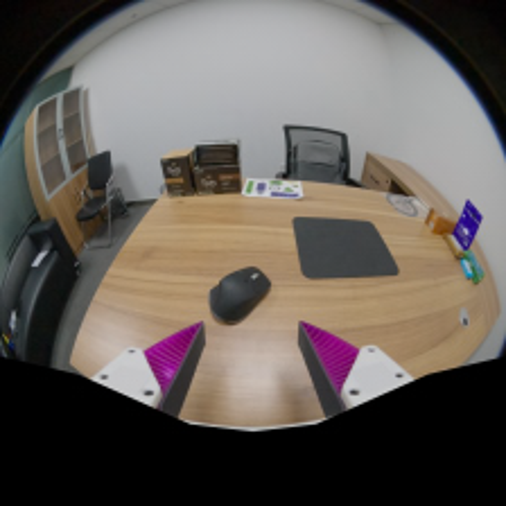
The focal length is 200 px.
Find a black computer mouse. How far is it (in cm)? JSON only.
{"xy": [238, 294], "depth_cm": 30.7}
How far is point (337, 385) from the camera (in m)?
0.07
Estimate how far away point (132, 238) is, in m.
0.48
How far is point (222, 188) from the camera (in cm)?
60.9
